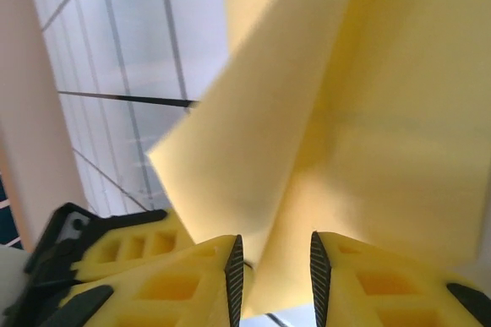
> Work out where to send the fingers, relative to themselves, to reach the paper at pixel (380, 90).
26 millimeters to the right, 43 millimeters up, 12 millimeters forward
